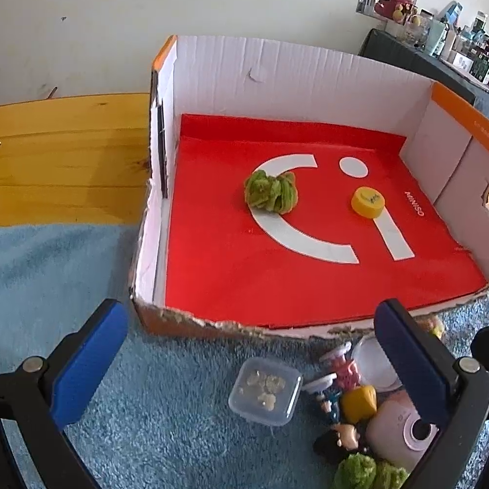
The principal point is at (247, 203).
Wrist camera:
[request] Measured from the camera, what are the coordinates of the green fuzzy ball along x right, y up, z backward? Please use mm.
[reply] [15, 17, -217]
